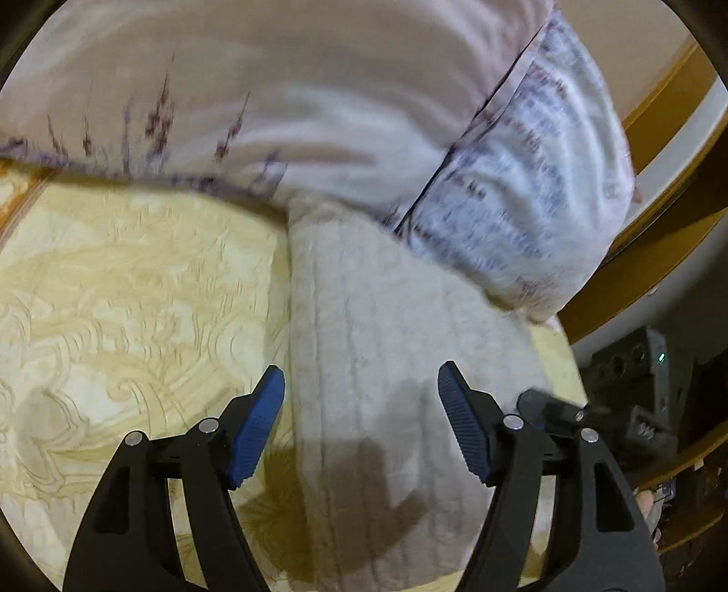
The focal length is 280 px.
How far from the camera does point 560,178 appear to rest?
232mm

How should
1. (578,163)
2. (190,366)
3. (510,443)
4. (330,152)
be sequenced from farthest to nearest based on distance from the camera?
(578,163), (330,152), (190,366), (510,443)

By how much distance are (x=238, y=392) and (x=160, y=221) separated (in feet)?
0.424

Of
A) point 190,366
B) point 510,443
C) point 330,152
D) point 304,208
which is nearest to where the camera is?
point 510,443

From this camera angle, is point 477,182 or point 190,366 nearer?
point 190,366

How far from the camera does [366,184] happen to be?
0.670 feet

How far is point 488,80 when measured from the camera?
17.3 cm

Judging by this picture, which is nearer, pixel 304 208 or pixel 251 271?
pixel 251 271

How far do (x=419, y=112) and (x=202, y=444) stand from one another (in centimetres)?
24.4

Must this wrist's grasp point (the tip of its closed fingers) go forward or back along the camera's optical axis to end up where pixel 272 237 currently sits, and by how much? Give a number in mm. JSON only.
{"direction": "forward", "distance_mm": 74}

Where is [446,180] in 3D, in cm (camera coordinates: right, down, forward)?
(8.1, -11.2, 24.8)

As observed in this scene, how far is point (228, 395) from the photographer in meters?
0.127

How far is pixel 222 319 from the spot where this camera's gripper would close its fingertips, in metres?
0.083

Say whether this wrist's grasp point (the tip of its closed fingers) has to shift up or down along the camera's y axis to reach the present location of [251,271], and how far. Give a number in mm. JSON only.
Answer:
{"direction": "up", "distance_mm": 51}

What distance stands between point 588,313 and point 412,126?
169.7cm

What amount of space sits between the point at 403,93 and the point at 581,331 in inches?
68.15

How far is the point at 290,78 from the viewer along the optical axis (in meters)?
0.134

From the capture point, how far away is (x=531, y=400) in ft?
0.424

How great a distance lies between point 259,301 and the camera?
0.545ft

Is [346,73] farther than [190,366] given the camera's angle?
Yes

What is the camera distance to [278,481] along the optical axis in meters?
0.116

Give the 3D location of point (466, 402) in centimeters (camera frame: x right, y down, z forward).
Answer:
(3.7, 3.8, 8.9)

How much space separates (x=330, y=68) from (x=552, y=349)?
1.805ft

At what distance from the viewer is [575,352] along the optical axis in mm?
1407

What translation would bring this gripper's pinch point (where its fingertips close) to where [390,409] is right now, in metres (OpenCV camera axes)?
(0.014, 0.022, 0.000)

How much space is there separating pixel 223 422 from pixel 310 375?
6.2 centimetres

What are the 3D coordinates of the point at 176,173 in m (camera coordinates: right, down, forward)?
(-0.137, -0.090, 0.159)
